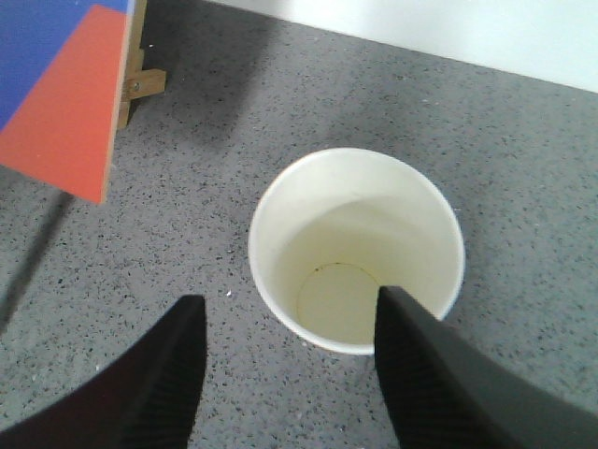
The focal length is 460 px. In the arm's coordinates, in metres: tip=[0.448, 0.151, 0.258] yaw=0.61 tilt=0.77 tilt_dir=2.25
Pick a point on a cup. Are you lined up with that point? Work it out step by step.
Cup: pixel (349, 222)
Going straight down, the gripper lands at: (300, 364)
Gap right in the image: about 0.031 m
Gap up in the image: about 0.074 m
Image right, in the arm's axes = (cos(yaw), sin(yaw)) = (cos(0.61), sin(0.61)) = (0.820, 0.573)
Image up, in the arm's axes = (-sin(yaw), cos(yaw)) = (-0.573, 0.820)
Move = gap right * image right + gap up * image up = 0.031 * (0.820, 0.573) + 0.074 * (-0.573, 0.820) = (-0.017, 0.078) m
Target = tip + move = (0.448, 0.151) + (-0.017, 0.078) = (0.431, 0.229) m
Distance to move = sqrt((-0.017)^2 + 0.078^2) = 0.080 m
Lined up (within 0.02 m)? 0.080 >= 0.02, so no
